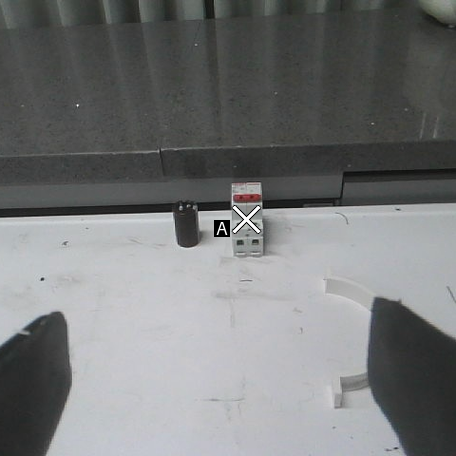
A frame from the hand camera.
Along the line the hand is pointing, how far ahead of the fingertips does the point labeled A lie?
39.6 centimeters
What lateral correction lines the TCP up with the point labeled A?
3.1 centimeters to the right
